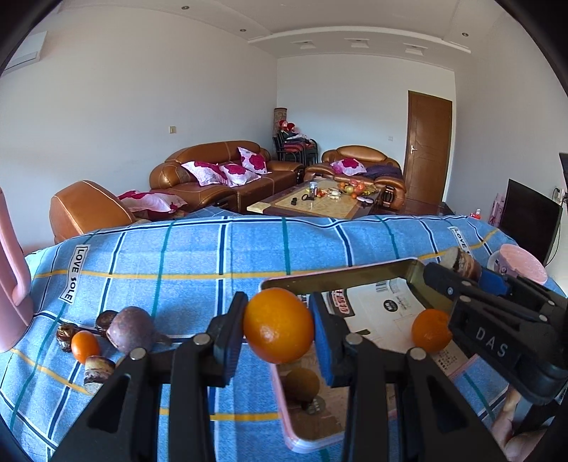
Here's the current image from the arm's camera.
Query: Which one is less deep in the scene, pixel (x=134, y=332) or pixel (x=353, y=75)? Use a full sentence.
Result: For pixel (x=134, y=332) versus pixel (x=353, y=75), closer to the camera is pixel (x=134, y=332).
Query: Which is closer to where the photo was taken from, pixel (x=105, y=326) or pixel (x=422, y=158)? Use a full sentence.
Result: Looking at pixel (x=105, y=326) and pixel (x=422, y=158), the camera sits closer to pixel (x=105, y=326).
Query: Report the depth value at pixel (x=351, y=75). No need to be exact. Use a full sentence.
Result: The depth of pixel (x=351, y=75) is 3.0 m.
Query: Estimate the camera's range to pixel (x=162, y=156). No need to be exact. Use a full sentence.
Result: Measured from the camera, pixel (x=162, y=156) is 2.1 m away.
